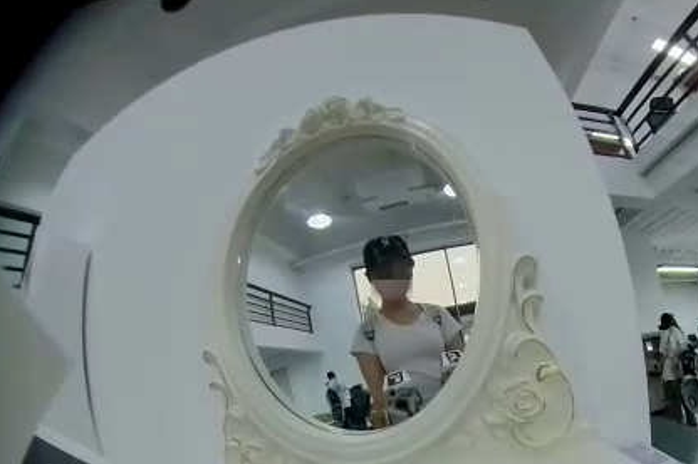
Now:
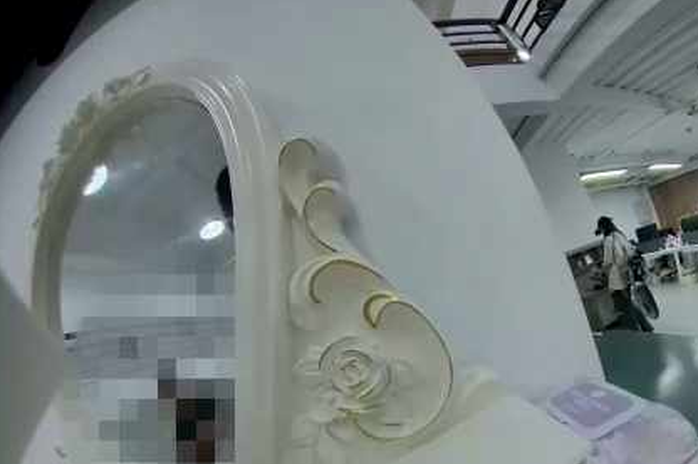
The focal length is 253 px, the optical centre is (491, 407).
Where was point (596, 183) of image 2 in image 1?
[670, 275]
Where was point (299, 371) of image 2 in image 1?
[490, 390]
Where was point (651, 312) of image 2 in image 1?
[697, 406]
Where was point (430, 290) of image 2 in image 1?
[568, 367]
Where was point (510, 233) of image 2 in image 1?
[618, 344]
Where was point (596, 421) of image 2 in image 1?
[647, 463]
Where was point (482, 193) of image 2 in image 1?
[608, 316]
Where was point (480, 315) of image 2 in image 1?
[590, 389]
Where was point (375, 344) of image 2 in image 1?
[539, 390]
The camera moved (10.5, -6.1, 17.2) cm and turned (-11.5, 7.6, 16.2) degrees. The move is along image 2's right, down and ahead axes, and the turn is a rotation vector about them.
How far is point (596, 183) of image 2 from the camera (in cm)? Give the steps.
Same point in image 1: (670, 275)
Lens distortion: too large to triangulate
Depth ≈ 309.1 cm
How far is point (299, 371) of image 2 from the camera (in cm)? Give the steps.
Same point in image 1: (490, 390)
Lens distortion: too large to triangulate
Depth ≈ 19.9 cm
